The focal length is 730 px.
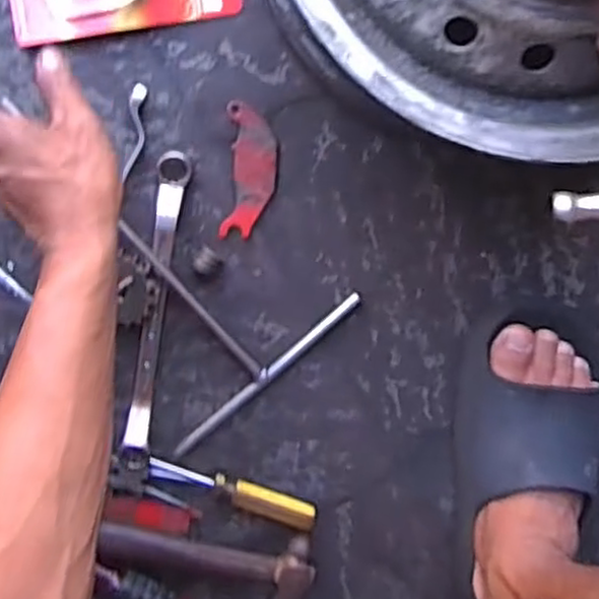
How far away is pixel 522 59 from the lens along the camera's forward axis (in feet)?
1.401

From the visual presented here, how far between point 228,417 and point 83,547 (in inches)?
8.59

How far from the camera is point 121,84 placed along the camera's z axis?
52.7 cm

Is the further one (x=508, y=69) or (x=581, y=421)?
(x=581, y=421)

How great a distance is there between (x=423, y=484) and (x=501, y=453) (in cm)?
7.8

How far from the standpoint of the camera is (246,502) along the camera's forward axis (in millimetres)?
609

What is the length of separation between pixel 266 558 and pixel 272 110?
37.1 centimetres

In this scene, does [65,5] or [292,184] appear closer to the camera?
[65,5]

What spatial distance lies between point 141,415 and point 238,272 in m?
0.140

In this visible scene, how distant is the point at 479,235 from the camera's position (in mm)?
591

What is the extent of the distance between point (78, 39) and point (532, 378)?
43.3cm

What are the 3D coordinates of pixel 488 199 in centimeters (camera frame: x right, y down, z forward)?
(14.8, -8.1, 58.4)

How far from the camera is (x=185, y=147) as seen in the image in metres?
0.551

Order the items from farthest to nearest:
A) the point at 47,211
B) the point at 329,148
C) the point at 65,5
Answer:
the point at 329,148, the point at 65,5, the point at 47,211

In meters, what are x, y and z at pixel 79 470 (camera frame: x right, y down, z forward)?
(-0.120, 0.092, 0.399)

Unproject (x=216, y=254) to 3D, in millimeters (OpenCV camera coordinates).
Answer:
(-66, -37, 570)

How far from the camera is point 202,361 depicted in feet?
1.968

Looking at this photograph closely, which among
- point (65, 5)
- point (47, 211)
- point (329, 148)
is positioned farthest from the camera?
point (329, 148)

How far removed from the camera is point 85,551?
40.0cm

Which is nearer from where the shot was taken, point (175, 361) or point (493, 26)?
point (493, 26)

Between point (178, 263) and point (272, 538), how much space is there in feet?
0.813

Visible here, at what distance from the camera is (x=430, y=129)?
1.378ft

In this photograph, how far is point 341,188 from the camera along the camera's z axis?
573mm
